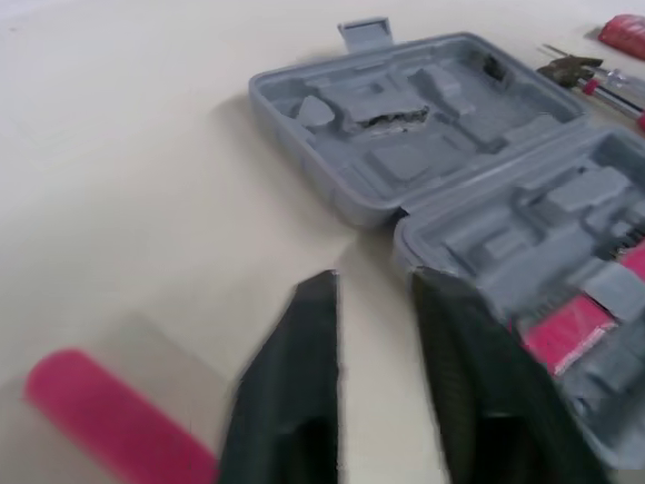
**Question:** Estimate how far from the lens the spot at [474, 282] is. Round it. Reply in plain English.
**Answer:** The z-distance from the camera to the spot at [474, 282] is 18cm.

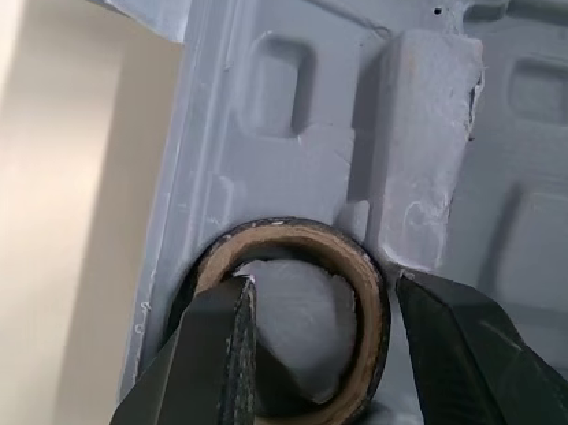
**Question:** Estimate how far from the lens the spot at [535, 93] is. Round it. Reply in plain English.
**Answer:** The z-distance from the camera to the spot at [535, 93] is 12cm.

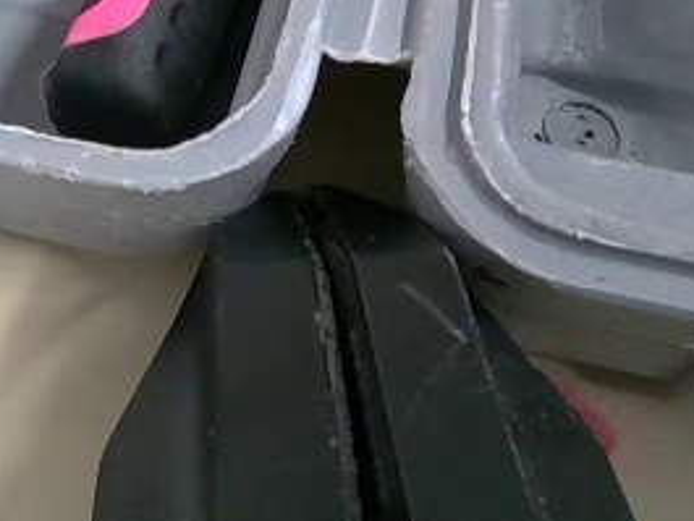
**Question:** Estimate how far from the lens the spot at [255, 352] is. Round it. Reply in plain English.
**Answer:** The z-distance from the camera to the spot at [255, 352] is 7cm.

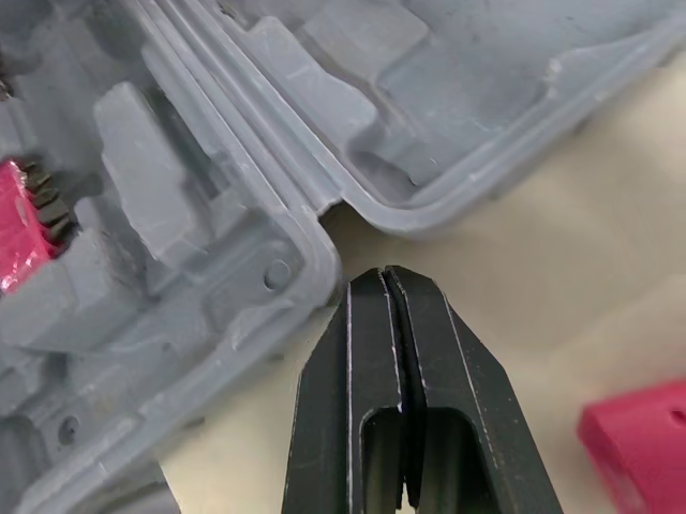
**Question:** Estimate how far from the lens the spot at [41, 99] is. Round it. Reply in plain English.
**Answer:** The z-distance from the camera to the spot at [41, 99] is 15cm.

